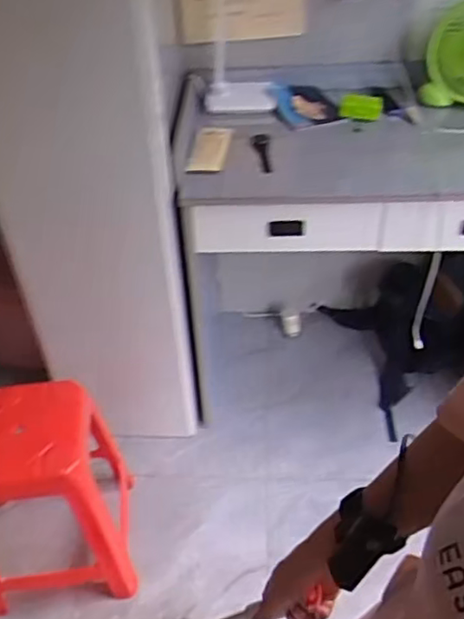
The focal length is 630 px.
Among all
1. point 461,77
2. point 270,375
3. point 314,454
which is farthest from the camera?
point 270,375

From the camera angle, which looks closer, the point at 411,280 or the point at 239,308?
the point at 411,280

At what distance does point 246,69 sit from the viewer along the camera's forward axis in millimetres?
1526

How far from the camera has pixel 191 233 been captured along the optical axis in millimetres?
1309

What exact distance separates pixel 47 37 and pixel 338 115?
2.127 ft

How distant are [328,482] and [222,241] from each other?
67.8cm

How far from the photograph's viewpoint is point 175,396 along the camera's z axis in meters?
1.83

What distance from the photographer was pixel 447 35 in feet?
4.52

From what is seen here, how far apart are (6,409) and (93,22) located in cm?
83.3

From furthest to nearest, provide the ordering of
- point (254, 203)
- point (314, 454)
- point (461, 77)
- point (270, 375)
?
point (270, 375) > point (314, 454) > point (461, 77) > point (254, 203)

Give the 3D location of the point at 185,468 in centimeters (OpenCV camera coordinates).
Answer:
(-12.0, 41.4, 160.6)

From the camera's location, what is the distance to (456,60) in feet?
4.56

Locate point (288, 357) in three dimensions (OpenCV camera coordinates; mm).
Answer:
(171, 147, 1902)

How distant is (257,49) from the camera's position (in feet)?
4.92

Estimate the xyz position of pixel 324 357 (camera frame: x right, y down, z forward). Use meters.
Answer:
(0.276, 0.146, 1.888)

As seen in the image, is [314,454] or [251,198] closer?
[251,198]

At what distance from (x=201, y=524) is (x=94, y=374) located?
56.8cm

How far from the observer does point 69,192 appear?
1711 mm

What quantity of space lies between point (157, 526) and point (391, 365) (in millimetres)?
788

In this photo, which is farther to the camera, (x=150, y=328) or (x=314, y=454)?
(x=150, y=328)

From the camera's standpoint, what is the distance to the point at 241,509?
60.65 inches

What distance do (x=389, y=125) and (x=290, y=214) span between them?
13.77 inches

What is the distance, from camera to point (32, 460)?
1149 millimetres
